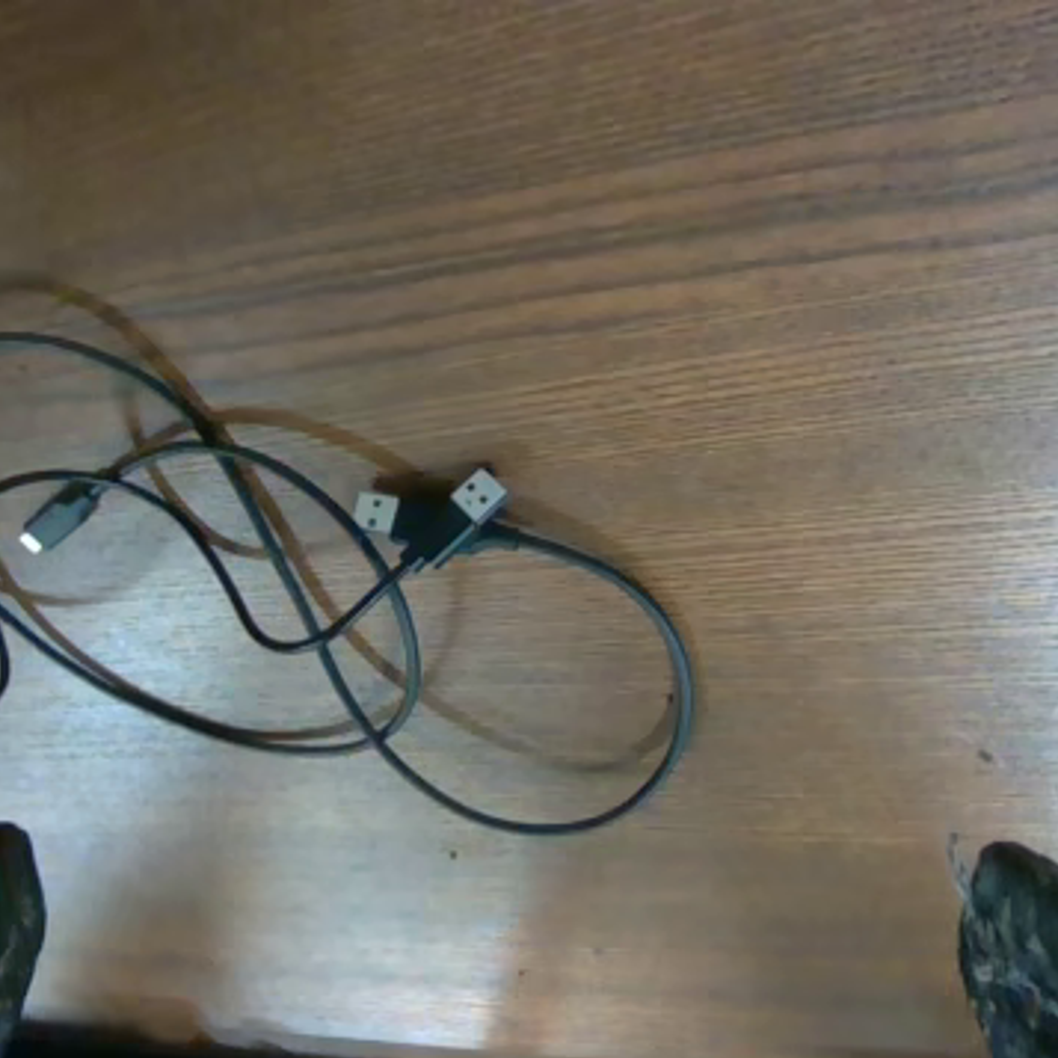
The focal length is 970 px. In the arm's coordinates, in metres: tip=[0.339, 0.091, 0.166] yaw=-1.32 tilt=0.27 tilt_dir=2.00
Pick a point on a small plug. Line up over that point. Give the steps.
Small plug: pixel (66, 508)
Where the gripper would land: (693, 365)
Offset right in the image ≈ -0.202 m
Offset up in the image ≈ -0.066 m
Image right, in the arm's axes = (cos(yaw), sin(yaw)) = (cos(-1.32), sin(-1.32)) = (0.248, -0.969)
Image up, in the arm's axes = (-sin(yaw), cos(yaw)) = (0.969, 0.248)
Move = offset right * image right + offset up * image up = -0.202 * (0.248, -0.969) + (-0.066) * (0.969, 0.248) = (-0.114, 0.179) m
New position = tip + move = (0.339, 0.091) + (-0.114, 0.179) = (0.225, 0.270) m
Distance to move = sqrt((-0.114)^2 + 0.179^2) = 0.212 m
Already lined up (within 0.02 m)? 0.212 >= 0.02, so no
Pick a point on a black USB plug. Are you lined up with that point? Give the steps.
Black USB plug: pixel (431, 523)
Where the gripper would land: (693, 365)
Offset right in the image ≈ -0.071 m
Offset up in the image ≈ -0.051 m
Image right, in the arm's axes = (cos(yaw), sin(yaw)) = (cos(-1.32), sin(-1.32)) = (0.248, -0.969)
Image up, in the arm's axes = (-sin(yaw), cos(yaw)) = (0.969, 0.248)
Move = offset right * image right + offset up * image up = -0.071 * (0.248, -0.969) + (-0.051) * (0.969, 0.248) = (-0.067, 0.056) m
New position = tip + move = (0.339, 0.091) + (-0.067, 0.056) = (0.272, 0.147) m
Distance to move = sqrt((-0.067)^2 + 0.056^2) = 0.087 m
Lined up (within 0.02 m)? 0.087 >= 0.02, so no
